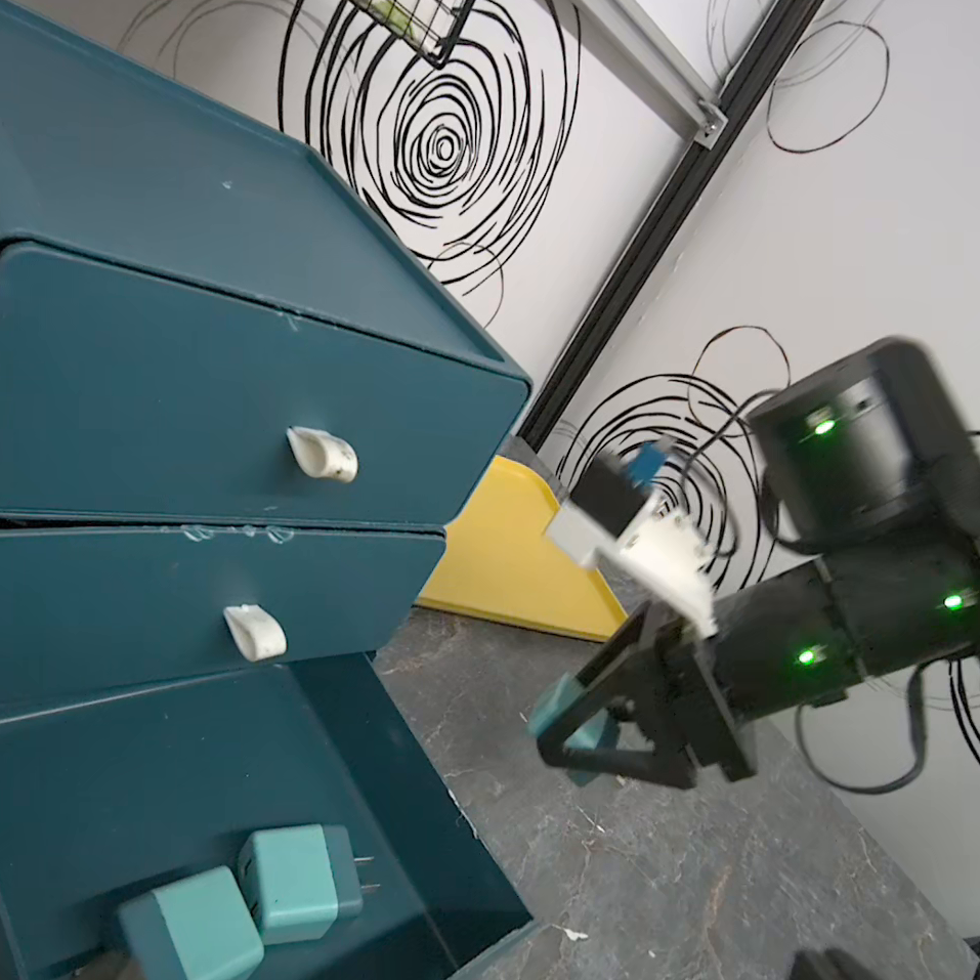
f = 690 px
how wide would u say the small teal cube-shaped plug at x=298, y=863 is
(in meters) 0.049
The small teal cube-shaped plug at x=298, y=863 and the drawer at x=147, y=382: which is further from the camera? small teal cube-shaped plug
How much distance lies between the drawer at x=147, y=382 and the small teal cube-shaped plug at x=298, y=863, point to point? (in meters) 0.201
